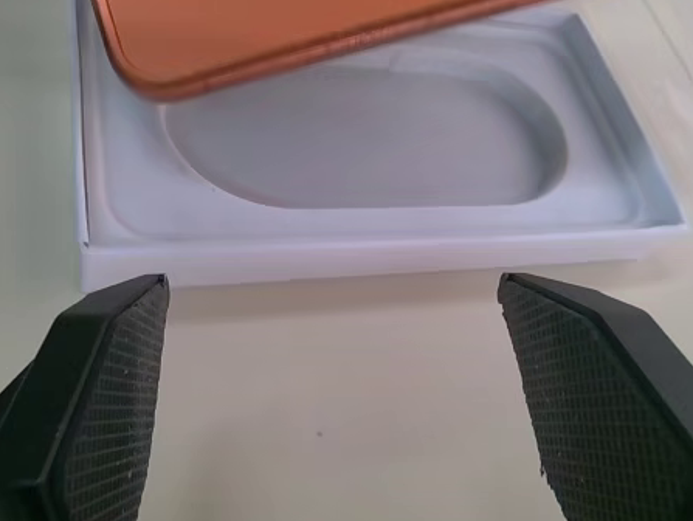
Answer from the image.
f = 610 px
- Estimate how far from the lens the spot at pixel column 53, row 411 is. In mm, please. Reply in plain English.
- 60 mm from the camera.
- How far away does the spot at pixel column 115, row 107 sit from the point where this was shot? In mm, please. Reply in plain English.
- It's 161 mm away.
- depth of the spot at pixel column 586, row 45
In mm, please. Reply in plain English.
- Depth: 255 mm.
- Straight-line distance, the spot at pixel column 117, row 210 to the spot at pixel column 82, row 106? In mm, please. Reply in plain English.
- My estimate is 33 mm.
